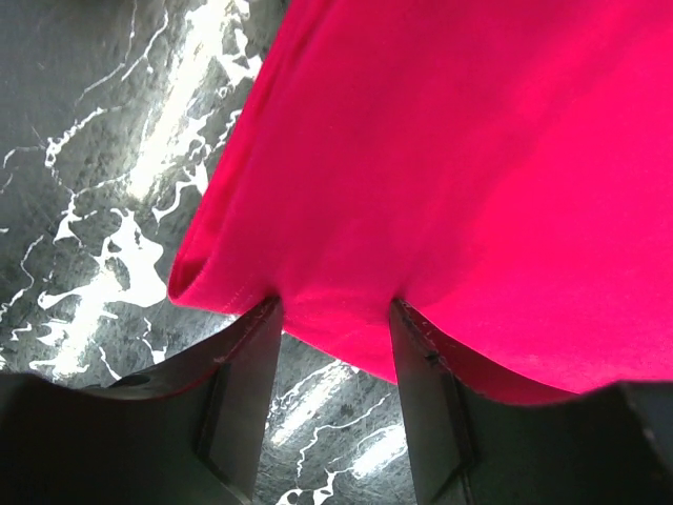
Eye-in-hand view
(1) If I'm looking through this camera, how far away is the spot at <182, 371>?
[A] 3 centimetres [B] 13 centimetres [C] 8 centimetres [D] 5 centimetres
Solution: C
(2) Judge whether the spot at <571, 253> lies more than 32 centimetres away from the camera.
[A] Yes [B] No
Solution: B
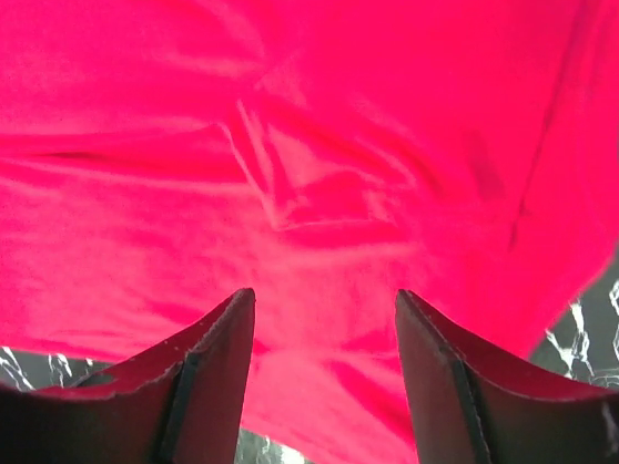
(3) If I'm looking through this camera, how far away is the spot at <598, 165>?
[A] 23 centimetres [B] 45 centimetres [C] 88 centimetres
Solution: A
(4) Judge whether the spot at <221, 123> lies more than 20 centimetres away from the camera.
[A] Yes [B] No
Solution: A
